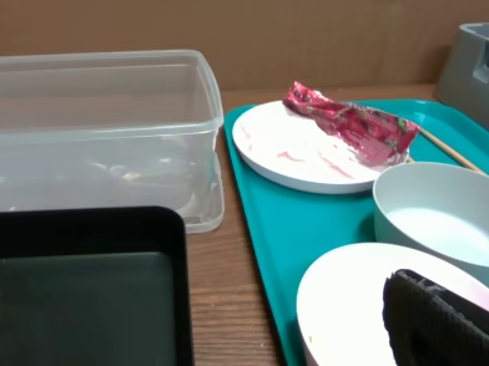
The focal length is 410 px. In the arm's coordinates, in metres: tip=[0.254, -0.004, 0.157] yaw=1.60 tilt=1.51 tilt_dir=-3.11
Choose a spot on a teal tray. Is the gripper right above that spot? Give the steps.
Teal tray: at (305, 223)
Spot straight below the gripper: below the image
Error right in the image ≈ 0.098 m
Error up in the image ≈ 0.209 m
Image right, in the arm's axes = (cos(yaw), sin(yaw)) = (cos(1.60), sin(1.60)) = (-0.029, 1.000)
Image up, in the arm's axes = (-sin(yaw), cos(yaw)) = (-1.000, -0.029)
Move = error right × image right + error up × image up = 0.098 × (-0.029, 1.000) + 0.209 × (-1.000, -0.029) = (-0.212, 0.092) m
Target = tip + move = (0.254, -0.004) + (-0.212, 0.092) = (0.042, 0.088) m
Distance to move = √((-0.212)² + 0.092²) = 0.231 m
Lined up (within 0.02 m)? 0.231 ≥ 0.02, so no
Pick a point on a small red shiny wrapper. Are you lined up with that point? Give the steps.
Small red shiny wrapper: at (379, 133)
Spot straight below the gripper: below the image
Error right in the image ≈ 0.187 m
Error up in the image ≈ 0.292 m
Image right, in the arm's axes = (cos(yaw), sin(yaw)) = (cos(1.60), sin(1.60)) = (-0.029, 1.000)
Image up, in the arm's axes = (-sin(yaw), cos(yaw)) = (-1.000, -0.029)
Move = error right × image right + error up × image up = 0.187 × (-0.029, 1.000) + 0.292 × (-1.000, -0.029) = (-0.297, 0.179) m
Target = tip + move = (0.254, -0.004) + (-0.297, 0.179) = (-0.043, 0.175) m
Distance to move = √((-0.297)² + 0.179²) = 0.347 m
Lined up (within 0.02 m)? 0.347 ≥ 0.02, so no
